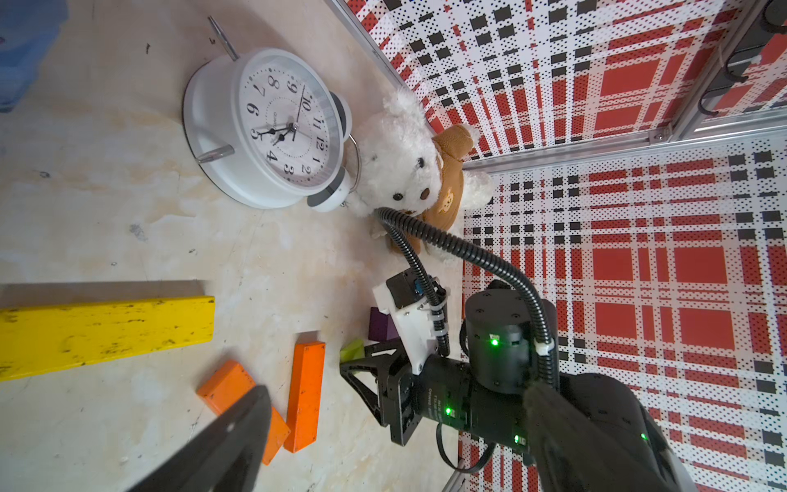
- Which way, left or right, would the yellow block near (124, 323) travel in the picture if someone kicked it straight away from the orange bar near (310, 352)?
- Left
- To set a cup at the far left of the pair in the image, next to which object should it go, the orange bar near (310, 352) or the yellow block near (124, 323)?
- The yellow block
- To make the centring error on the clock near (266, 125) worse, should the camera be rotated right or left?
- Right
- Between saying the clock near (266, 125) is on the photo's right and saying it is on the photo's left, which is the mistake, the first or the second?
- The first
